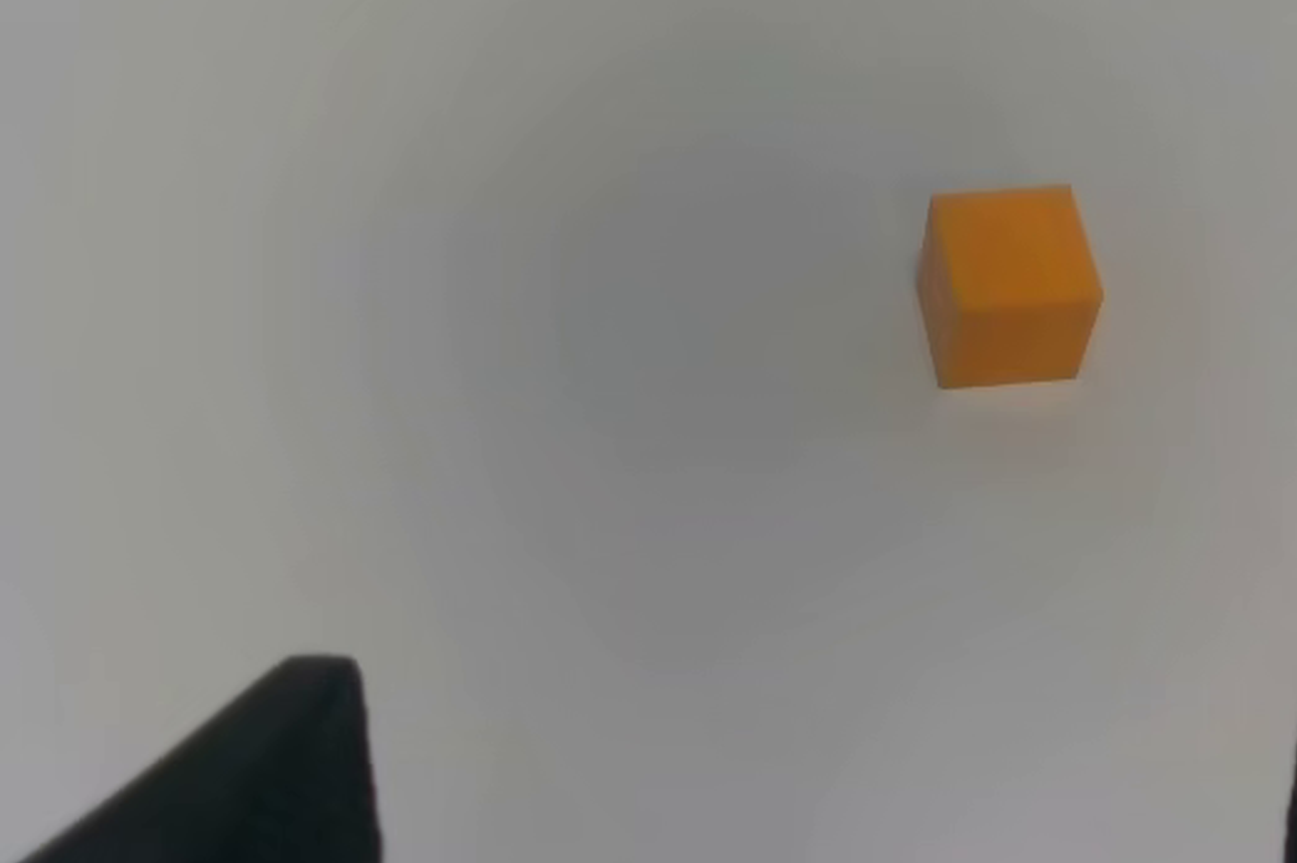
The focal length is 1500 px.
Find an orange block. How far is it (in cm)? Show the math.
Position in the image: (1010, 288)
Edges: (1003, 193), (1017, 383)
Size in the image = sqrt((1017 - 1003)**2 + (383 - 193)**2) = 191 px
Physical size ~ 5.2 cm
Distance from the camera = focal length * physical size / size in the image = 1500 * 5.2 / 191 = 40.8 cm
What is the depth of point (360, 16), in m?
0.491
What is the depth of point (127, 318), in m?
0.418
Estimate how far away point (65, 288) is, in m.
0.424
